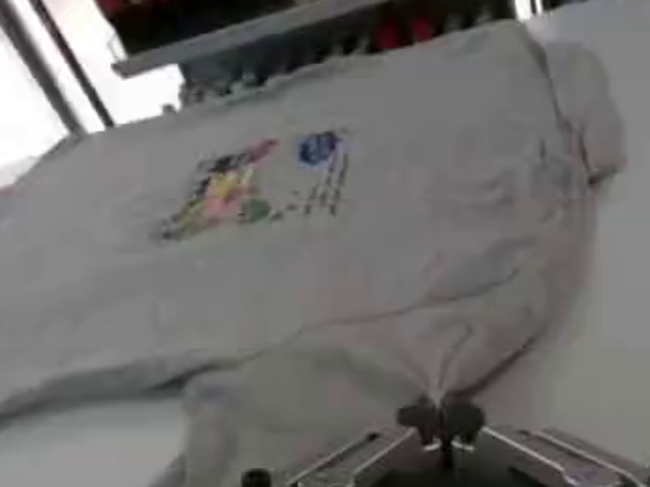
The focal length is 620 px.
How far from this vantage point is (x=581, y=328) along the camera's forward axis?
0.255 meters

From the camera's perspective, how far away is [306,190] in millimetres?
453

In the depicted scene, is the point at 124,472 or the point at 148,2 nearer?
the point at 124,472

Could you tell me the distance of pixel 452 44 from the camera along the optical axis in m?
0.599

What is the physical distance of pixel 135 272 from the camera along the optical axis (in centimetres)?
44.3

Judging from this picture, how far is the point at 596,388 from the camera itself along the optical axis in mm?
228

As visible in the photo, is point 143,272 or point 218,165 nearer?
point 143,272

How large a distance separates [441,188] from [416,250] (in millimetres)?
63

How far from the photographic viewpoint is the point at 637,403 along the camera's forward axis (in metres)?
0.215

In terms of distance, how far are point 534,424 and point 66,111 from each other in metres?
2.392

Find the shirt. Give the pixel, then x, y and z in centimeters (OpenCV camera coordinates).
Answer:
[362, 248], at (2.3, 0.3, 36.5)

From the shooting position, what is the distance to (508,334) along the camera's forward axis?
265 mm

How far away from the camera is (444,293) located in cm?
30.3

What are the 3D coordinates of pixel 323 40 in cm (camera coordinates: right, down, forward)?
(0.2, -50.7, 161.2)

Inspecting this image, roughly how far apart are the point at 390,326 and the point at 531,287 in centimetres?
7.0

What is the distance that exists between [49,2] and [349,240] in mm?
2123

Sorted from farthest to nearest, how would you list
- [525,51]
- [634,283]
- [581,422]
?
[525,51], [634,283], [581,422]

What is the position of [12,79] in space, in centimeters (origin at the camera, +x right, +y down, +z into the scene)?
(-106.4, -56.0, 237.3)
